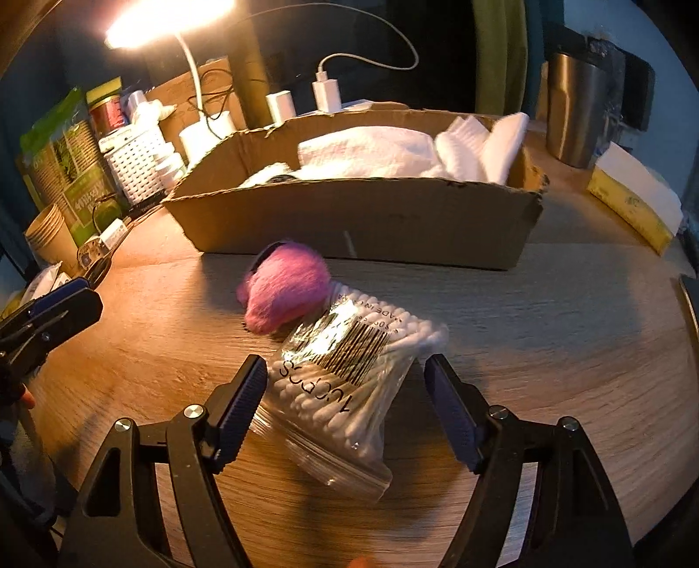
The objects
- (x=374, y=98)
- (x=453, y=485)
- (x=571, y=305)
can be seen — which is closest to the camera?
(x=453, y=485)

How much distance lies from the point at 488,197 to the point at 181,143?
1.482 ft

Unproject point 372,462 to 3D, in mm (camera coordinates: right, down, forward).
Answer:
(11, 69, 88)

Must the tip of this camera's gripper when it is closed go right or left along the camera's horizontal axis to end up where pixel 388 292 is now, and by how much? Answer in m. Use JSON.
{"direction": "right", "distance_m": 0.026}

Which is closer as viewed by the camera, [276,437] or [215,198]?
[276,437]

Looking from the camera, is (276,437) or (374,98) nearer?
(276,437)

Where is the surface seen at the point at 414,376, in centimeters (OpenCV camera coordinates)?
(3.6, 4.6, 12.9)

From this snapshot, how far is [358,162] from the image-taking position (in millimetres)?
172

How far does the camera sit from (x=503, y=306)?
14.3cm

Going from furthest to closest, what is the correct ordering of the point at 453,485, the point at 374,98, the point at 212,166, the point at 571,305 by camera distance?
the point at 374,98, the point at 212,166, the point at 571,305, the point at 453,485

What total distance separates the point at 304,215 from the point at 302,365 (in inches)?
3.38

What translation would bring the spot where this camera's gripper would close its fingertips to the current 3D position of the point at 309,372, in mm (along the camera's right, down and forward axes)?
(-16, 0, -20)

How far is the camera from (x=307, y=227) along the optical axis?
0.533 feet

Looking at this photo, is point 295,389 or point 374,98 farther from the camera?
point 374,98

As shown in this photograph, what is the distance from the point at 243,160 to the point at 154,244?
14.1 centimetres

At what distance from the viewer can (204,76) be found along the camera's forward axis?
0.29 m

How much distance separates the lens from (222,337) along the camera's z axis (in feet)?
0.54

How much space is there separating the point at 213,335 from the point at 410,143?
7.48 inches

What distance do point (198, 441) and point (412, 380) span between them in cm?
10.2

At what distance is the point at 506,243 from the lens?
136 millimetres

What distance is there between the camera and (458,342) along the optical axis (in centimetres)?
13.5

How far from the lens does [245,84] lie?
396mm

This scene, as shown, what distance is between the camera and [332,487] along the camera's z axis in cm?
9.4

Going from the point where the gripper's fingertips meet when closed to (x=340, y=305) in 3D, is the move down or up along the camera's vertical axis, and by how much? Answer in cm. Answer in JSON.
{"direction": "up", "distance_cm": 2.8}

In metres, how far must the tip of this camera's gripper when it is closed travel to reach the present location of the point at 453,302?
0.07

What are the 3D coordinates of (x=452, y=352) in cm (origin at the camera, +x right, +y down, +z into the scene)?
(5.8, 3.6, 13.3)

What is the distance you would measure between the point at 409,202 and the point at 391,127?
101mm
